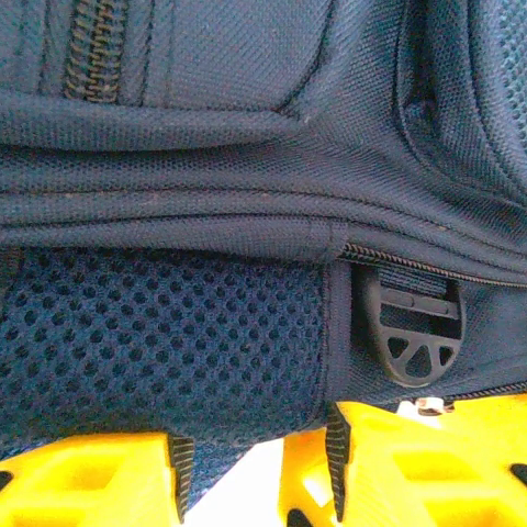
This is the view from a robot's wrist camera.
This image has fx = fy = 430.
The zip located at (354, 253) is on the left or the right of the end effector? Right
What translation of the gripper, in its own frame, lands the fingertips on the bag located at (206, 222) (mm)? Left by 10 mm; up by 44 mm; forward by 6 mm
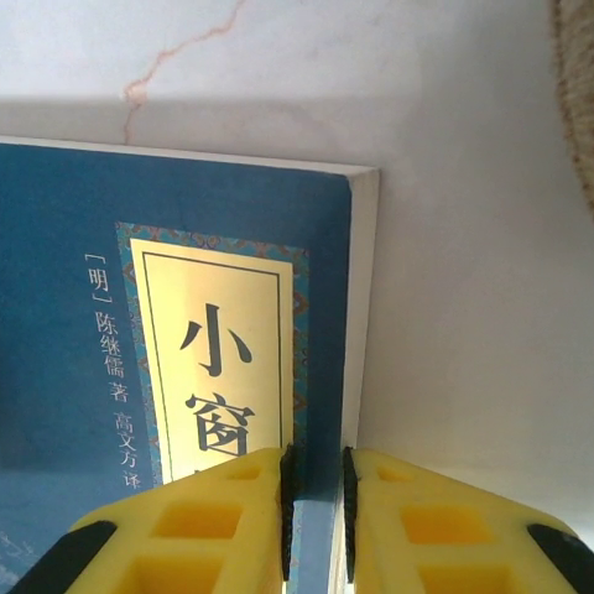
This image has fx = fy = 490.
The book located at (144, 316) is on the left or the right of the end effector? Left
